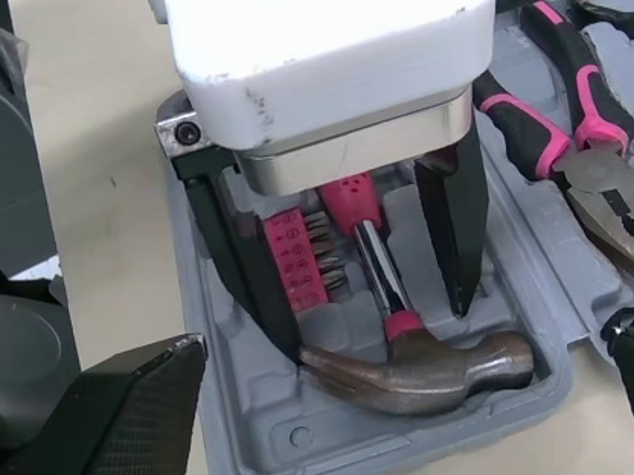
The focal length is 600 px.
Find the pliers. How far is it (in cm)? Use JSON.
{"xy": [610, 197], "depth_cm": 21.0}
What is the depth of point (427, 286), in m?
0.21
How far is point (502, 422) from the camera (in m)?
0.18
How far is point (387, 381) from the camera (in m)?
0.19
